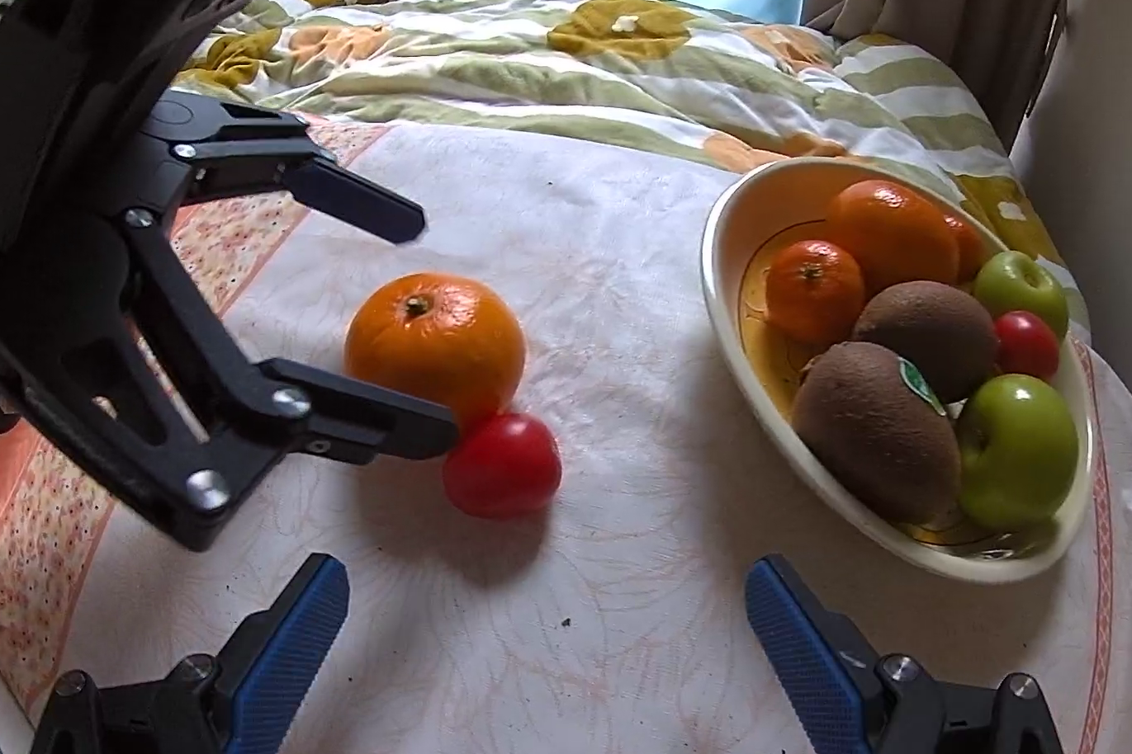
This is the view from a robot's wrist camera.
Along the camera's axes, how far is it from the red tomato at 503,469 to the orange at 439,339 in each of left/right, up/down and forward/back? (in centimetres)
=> left by 1.8, up by 3.6 and back by 0.2
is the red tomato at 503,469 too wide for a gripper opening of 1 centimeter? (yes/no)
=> yes
